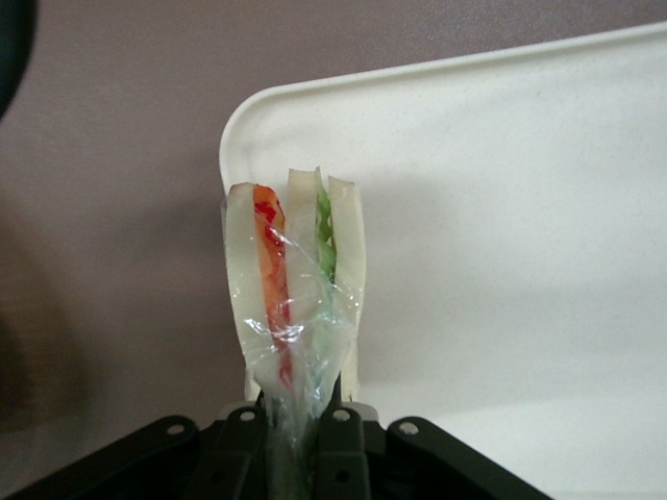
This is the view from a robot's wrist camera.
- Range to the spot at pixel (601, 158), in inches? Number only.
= 7.3
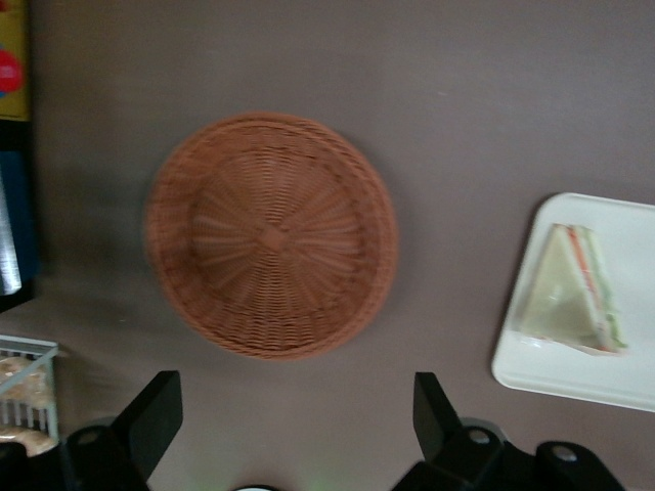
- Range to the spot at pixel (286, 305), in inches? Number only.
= 20.5
